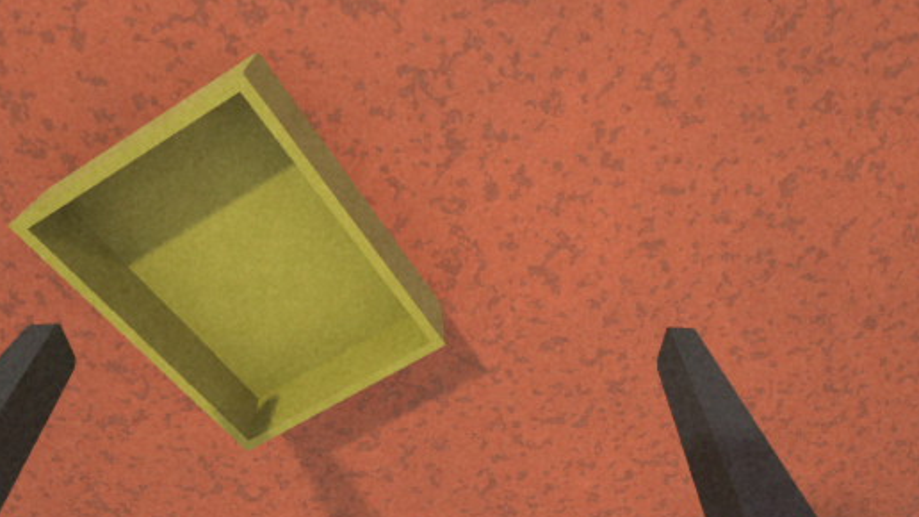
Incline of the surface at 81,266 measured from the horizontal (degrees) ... 89 deg
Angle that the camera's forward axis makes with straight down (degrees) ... 29 deg
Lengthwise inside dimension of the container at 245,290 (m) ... 0.069 m
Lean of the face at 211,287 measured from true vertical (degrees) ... 90 deg
